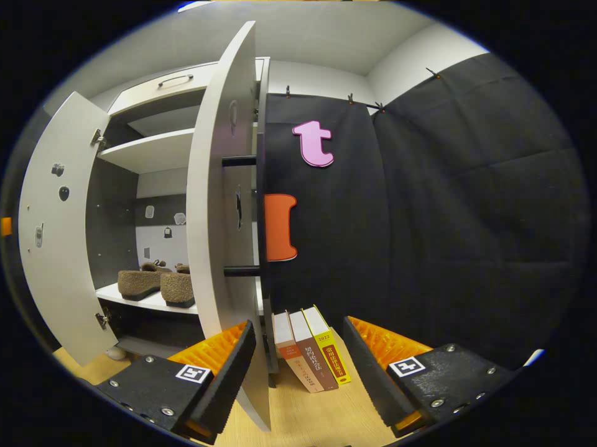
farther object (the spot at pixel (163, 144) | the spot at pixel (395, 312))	The spot at pixel (395, 312).
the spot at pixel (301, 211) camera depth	85.3 cm.
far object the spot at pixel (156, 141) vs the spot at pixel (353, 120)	The spot at pixel (353, 120).
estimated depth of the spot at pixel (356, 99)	109.6 cm.
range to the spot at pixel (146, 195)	59.3 cm.
